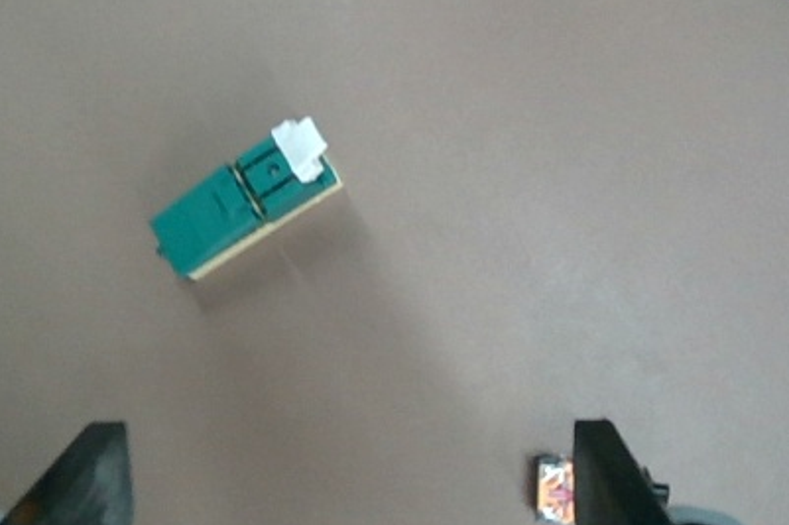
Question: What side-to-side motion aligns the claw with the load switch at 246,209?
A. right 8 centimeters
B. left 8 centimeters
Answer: B

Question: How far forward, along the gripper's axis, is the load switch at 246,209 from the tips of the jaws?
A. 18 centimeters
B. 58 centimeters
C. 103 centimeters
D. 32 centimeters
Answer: D

